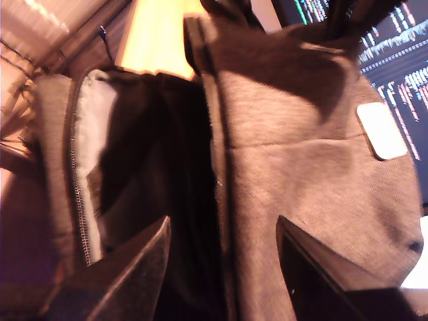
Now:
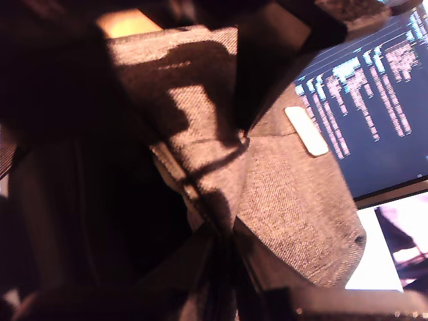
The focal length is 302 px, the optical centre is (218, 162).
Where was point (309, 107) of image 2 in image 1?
hidden
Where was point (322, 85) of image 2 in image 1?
[392, 92]
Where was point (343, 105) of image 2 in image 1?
[414, 111]
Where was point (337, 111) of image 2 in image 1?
[408, 117]
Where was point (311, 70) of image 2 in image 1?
[381, 78]
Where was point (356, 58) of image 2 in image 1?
[427, 67]
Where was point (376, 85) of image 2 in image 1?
out of view
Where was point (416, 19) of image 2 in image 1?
out of view
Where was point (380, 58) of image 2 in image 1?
out of view
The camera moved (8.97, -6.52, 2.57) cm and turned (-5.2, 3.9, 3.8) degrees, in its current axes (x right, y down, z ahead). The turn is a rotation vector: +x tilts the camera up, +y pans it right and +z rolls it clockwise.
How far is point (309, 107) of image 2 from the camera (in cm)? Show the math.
Same point in image 1: hidden, so can't triangulate
Estimated depth ≈ 57.1 cm
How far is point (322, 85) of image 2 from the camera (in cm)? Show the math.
Same point in image 1: (392, 92)
Lens distortion: small
Without the rotation = (392, 92) rotated by (5.2, -3.9, -3.8) degrees = (364, 55)
Disparity in x = 364 - 322 = 42 px
Pixels from centre = 364 - 218 = 146 px
Depth = (focal length * move right - pixels from centre * move ahead) / disparity = (302 * 8.97 - 146 * 2.57) / 42 = (2708.94 - 375.22) / 42 = 2333.72 / 42 = 55.6 cm
